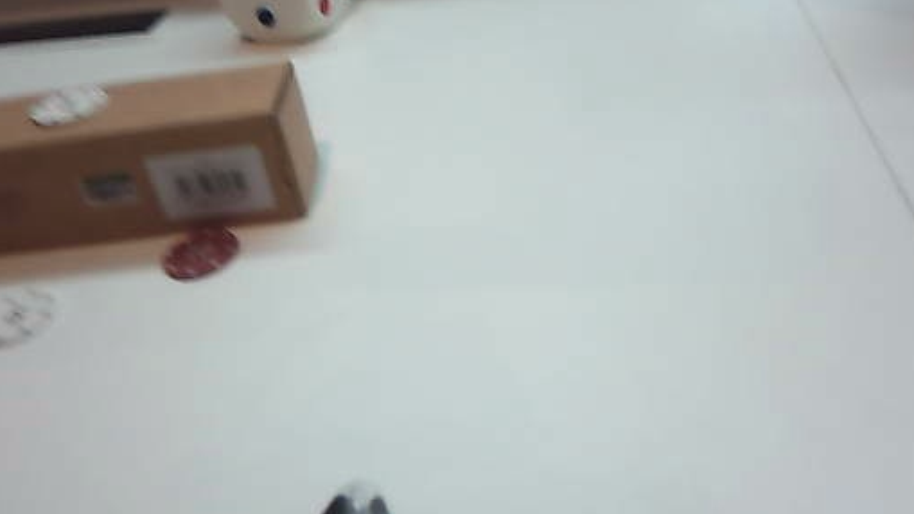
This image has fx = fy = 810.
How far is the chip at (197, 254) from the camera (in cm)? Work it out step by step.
Physical size ≈ 4.0 cm
Edge pixels: (164, 271), (236, 235)
Size in the image = √((236 − 164)² + (271 − 235)²) = 80 px
Depth = focal length × physical size ÷ size in the image = 810 × 4.0 ÷ 80 = 40.5 cm
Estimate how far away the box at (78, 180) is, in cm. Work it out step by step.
Physical size ≈ 8.2 cm
Edge pixels: (68, 95), (87, 244)
Size in the image = √((87 − 68)² + (244 − 95)²) = 150 px
Depth = focal length × physical size ÷ size in the image = 810 × 8.2 ÷ 150 = 44.3 cm
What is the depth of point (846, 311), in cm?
32.7
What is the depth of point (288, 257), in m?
0.413
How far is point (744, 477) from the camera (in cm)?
27.3
